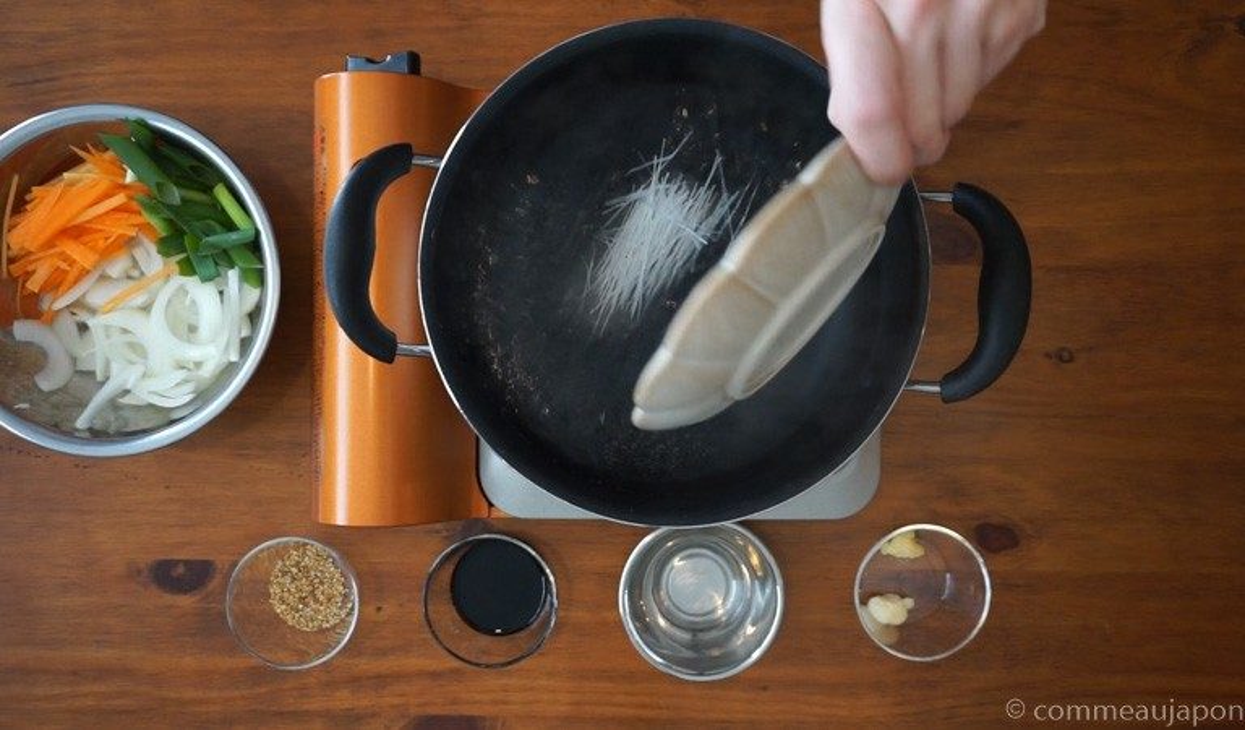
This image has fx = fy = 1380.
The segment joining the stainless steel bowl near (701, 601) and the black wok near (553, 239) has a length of 0.280 m.
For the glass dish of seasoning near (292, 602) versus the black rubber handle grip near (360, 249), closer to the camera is the black rubber handle grip.
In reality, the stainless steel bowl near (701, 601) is 0.098 m wide.
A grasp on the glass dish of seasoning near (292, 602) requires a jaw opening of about 0.083 m.
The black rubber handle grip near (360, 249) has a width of 0.027 m.
